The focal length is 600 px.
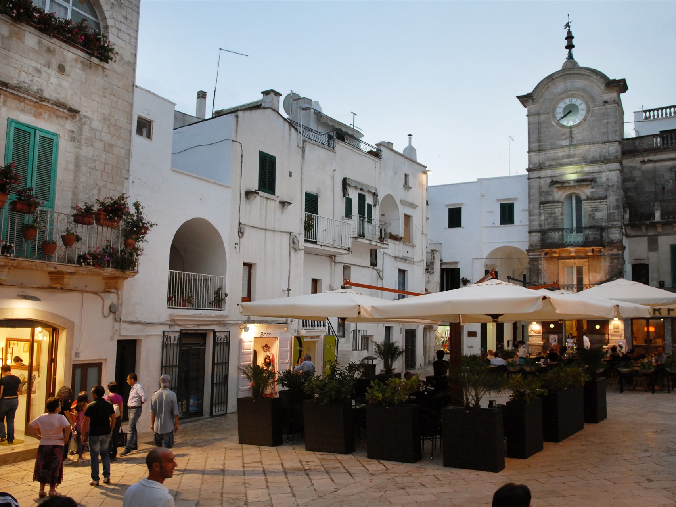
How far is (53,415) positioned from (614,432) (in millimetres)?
9319

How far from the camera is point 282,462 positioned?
9201 millimetres

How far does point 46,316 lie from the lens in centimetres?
1134

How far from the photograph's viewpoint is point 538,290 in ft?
31.8

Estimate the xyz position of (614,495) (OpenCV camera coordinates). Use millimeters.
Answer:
(3202, 2802, 6962)

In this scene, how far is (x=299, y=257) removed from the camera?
19744 mm

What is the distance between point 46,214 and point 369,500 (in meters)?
8.15

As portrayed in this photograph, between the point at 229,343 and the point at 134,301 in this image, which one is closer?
the point at 134,301

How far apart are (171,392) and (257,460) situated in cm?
173

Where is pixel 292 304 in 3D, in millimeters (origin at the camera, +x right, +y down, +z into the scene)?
(-857, 961, 11334)

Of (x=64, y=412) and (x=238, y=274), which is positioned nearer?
(x=64, y=412)

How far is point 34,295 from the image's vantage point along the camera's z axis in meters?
11.2

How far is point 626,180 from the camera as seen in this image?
32.2 meters

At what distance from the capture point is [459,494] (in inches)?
283

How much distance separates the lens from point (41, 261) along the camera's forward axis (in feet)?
35.0

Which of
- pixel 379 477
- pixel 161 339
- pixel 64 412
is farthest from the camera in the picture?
pixel 161 339

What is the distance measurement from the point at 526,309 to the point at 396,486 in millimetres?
2931

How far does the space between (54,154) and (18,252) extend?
211cm

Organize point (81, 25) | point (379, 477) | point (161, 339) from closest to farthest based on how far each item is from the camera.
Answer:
point (379, 477), point (81, 25), point (161, 339)

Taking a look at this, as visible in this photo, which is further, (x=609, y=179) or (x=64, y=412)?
(x=609, y=179)

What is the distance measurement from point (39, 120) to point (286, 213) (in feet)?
29.1

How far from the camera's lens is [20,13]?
11.0 metres

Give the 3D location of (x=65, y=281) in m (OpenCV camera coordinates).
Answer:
(-5.15, 0.52, 11.43)
